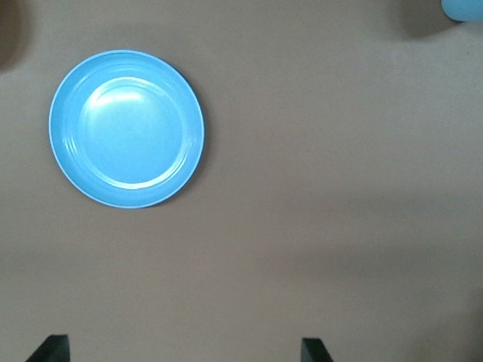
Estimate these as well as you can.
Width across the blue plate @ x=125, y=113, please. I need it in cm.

Close to 20.0 cm.

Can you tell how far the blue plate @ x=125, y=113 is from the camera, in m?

I'd say 0.516 m.

